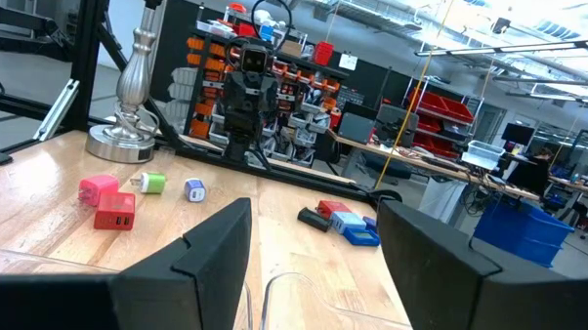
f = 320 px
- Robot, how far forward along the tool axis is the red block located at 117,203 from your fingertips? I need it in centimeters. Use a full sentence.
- Ignoring sideways offset, the red block located at 117,203 is ahead of the fingertips along the gripper's axis by 25.4 cm.
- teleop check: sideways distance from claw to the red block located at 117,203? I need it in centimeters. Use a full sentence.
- The off-center distance of the red block located at 117,203 from the gripper centerline is 22.0 cm left.
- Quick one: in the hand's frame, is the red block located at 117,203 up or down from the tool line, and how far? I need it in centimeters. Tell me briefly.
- Move 14.1 cm down.
